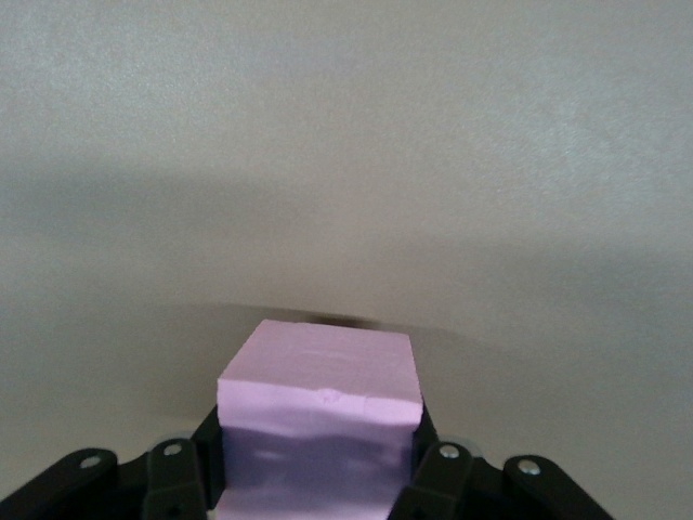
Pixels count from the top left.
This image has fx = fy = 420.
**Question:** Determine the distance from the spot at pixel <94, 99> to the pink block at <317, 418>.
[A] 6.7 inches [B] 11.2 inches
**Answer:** A

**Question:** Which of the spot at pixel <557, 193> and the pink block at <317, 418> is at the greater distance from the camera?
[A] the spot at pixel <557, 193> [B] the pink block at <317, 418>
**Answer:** A

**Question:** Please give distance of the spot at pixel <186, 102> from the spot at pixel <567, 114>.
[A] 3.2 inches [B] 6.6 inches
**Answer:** B

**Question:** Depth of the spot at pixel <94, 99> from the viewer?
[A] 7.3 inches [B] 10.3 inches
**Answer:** A

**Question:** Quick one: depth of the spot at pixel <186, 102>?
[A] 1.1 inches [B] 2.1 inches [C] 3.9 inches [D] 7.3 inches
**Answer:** D

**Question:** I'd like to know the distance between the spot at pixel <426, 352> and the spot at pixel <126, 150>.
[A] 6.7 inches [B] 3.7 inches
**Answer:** A

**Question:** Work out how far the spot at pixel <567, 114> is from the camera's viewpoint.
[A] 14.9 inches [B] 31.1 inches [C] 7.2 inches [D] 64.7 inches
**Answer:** C

